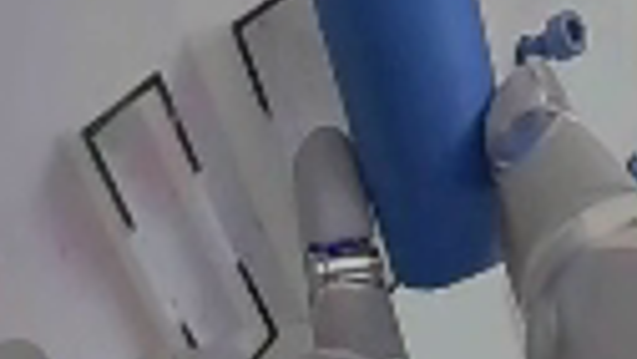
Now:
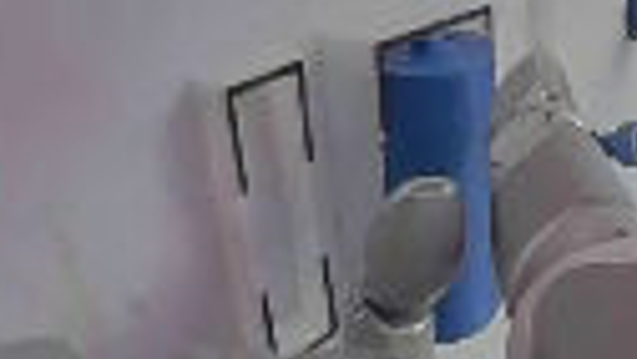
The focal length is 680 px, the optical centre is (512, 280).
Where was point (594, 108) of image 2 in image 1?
[515, 14]
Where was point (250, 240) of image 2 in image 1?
[152, 272]
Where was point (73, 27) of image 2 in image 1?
out of view
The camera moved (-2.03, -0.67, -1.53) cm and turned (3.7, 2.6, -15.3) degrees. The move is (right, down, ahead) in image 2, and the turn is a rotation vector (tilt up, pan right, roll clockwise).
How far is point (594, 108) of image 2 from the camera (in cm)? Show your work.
In image 1: (515, 14)
Lens distortion: too large to triangulate
Depth by eye ≈ 25.0 cm
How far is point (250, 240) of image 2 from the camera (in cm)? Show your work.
In image 1: (152, 272)
Lens distortion: too large to triangulate
Depth by eye ≈ 14.9 cm
